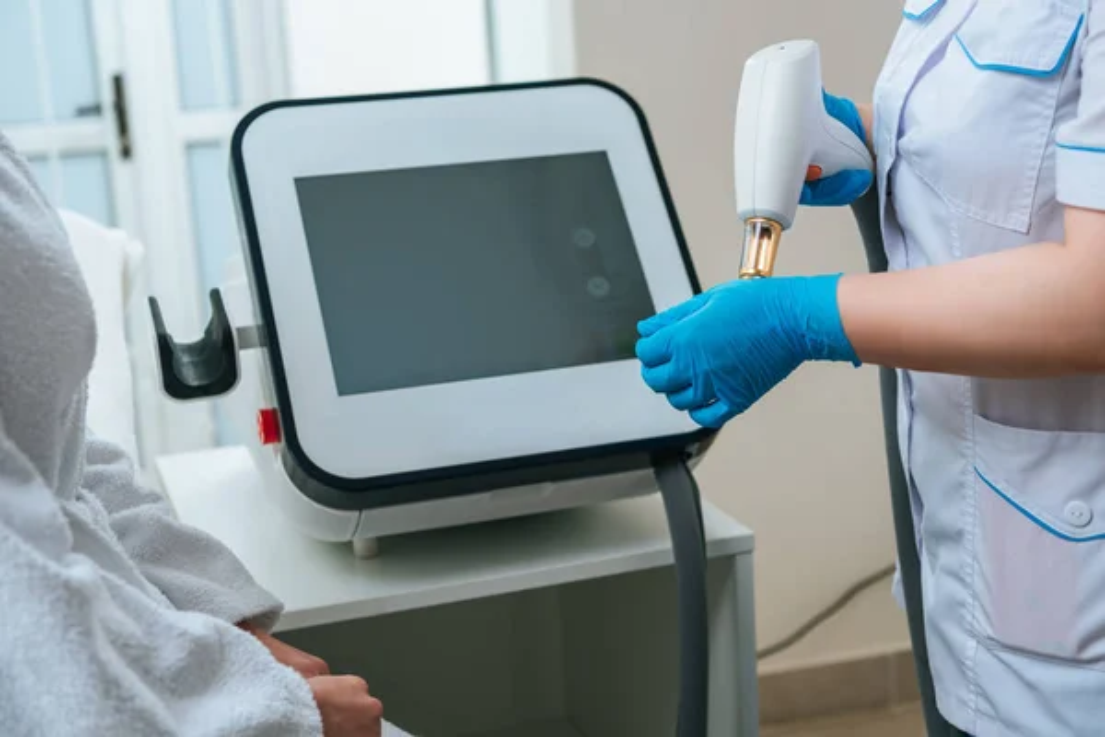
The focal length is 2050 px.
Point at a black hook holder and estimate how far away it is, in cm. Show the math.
Location: (197, 356)
Opposite edges: (196, 398), (212, 290)
Span in pixels = √((212 - 196)² + (398 - 290)²) = 109 px
True span ≈ 8.8 cm
Depth = focal length × true span / span in pixels = 2050 × 8.8 / 109 = 165.5 cm
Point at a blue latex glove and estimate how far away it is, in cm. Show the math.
Location: (741, 343)
Opposite edges: (643, 376), (838, 308)
Span in pixels = √((838 - 643)² + (376 - 308)²) = 207 px
True span ≈ 15.6 cm
Depth = focal length × true span / span in pixels = 2050 × 15.6 / 207 = 154.5 cm
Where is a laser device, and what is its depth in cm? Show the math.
Location: (783, 146)
Opposite edges: (761, 277), (802, 41)
Span in pixels = √((802 - 761)² + (277 - 41)²) = 240 px
True span ≈ 18.7 cm
Depth = focal length × true span / span in pixels = 2050 × 18.7 / 240 = 159.7 cm
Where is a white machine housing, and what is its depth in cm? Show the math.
Location: (442, 419)
Opposite edges: (409, 94), (468, 522)
Span in pixels = √((468 - 409)² + (522 - 94)²) = 432 px
True span ≈ 34.8 cm
Depth = focal length × true span / span in pixels = 2050 × 34.8 / 432 = 165.1 cm
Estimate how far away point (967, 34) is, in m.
1.524
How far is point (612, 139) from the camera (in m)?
1.756
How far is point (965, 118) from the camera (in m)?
1.500
